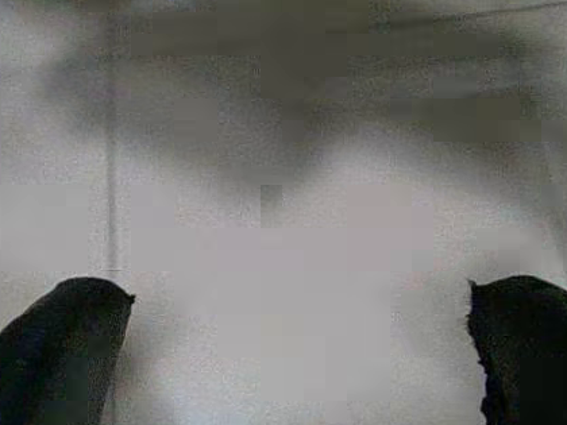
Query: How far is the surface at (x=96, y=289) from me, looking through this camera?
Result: The camera is 0.090 m from the surface at (x=96, y=289).
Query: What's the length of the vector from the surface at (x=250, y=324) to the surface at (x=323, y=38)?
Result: About 0.450 m, straight-line.
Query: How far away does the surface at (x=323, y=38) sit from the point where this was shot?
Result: Depth: 0.839 m.
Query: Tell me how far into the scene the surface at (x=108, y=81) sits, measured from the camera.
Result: Roughly 0.811 m from the viewpoint.
